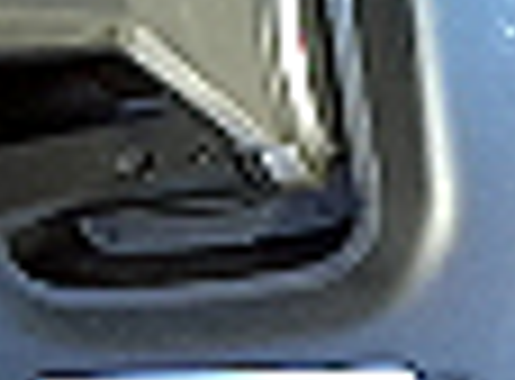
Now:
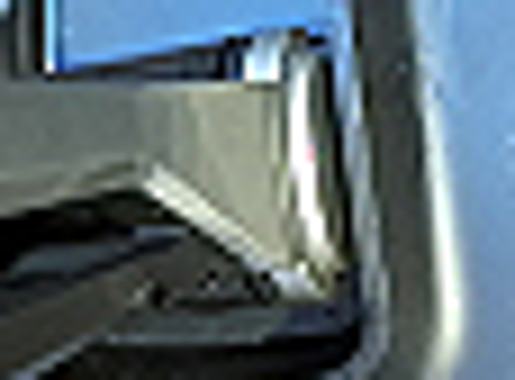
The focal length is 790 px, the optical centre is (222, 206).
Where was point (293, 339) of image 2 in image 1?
[284, 239]
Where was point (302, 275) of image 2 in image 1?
[293, 158]
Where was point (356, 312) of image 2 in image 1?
[348, 204]
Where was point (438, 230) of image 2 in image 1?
[429, 114]
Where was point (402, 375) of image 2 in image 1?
[393, 259]
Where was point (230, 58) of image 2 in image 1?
out of view
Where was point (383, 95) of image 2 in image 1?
out of view
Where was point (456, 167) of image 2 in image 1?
[447, 49]
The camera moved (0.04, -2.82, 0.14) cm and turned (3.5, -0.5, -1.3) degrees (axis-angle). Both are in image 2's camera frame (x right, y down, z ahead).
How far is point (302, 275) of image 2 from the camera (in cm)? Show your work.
Same point in image 1: (293, 158)
Lens distortion: small
Without the rotation = (293, 158) rotated by (-3.5, 0.5, 1.3) degrees = (300, 208)
Disparity in y = 208 − 275 = -67 px
Pixels from centre = 208 − 206 = 2 px
Depth = (focal length × move down − pixels from centre × move ahead) ÷ disparity = (790 × (-2.82) − 2 × 0.14) ÷ (-67) = (-2227.8 − 0.28) ÷ (-67) = -2228.08 ÷ (-67) = 33.3 cm
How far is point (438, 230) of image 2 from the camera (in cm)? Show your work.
Same point in image 1: (429, 114)
Lens distortion: small
Without the rotation = (429, 114) rotated by (-3.5, 0.5, 1.3) degrees = (437, 167)
Disparity in y = 167 − 230 = -63 px
Pixels from centre = 167 − 206 = -39 px
Depth = (focal length × move down − pixels from centre × move ahead) ÷ disparity = (790 × (-2.82) − (-39) × 0.14) ÷ (-63) = (-2227.8 − (-5.46)) ÷ (-63) = -2222.34 ÷ (-63) = 35.3 cm
